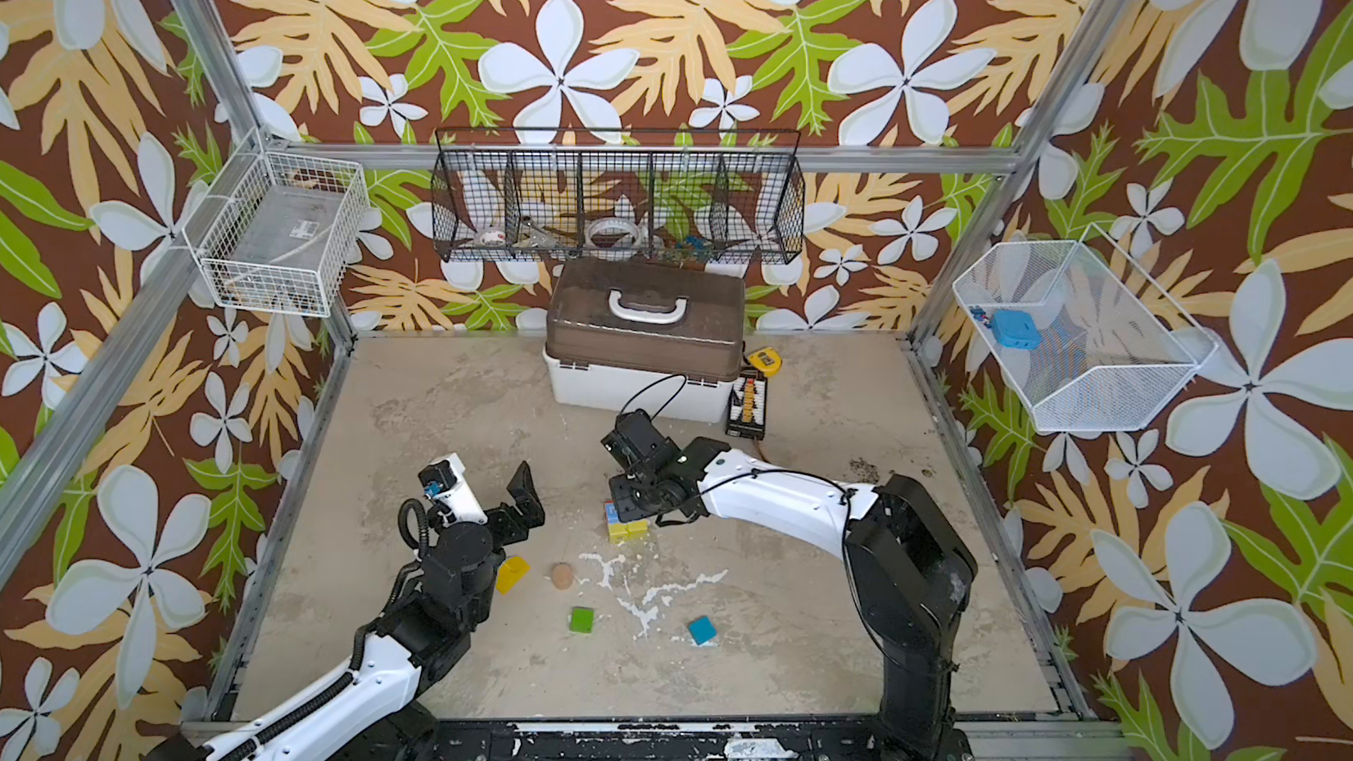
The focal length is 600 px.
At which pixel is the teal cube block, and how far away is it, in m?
(703, 630), 0.863 m
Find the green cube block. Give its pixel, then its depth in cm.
(581, 618), 87.1 cm
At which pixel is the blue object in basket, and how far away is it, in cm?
(1015, 328), 87.0 cm
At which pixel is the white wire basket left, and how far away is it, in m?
(283, 233), 0.873 m
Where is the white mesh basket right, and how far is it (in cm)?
(1113, 350), 79.2 cm
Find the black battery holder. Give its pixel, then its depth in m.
(748, 401), 1.103 m
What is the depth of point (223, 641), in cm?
88.1
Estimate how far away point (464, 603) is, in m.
0.635
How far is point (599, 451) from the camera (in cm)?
105.4
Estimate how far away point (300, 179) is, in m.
0.950
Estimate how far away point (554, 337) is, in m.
1.001
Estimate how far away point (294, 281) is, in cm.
78.4
